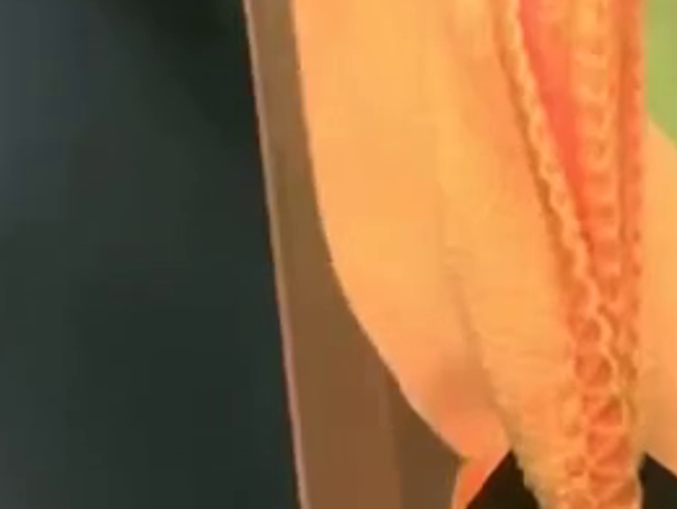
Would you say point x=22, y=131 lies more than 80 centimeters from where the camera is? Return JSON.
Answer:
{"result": false}
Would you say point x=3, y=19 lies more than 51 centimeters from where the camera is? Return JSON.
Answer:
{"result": false}
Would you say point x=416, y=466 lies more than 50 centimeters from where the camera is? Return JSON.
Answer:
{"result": false}
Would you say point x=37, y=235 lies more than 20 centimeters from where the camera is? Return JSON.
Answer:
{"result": true}
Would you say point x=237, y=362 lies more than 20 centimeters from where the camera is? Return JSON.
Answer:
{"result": true}
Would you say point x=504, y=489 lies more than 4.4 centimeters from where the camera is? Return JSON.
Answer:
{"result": true}
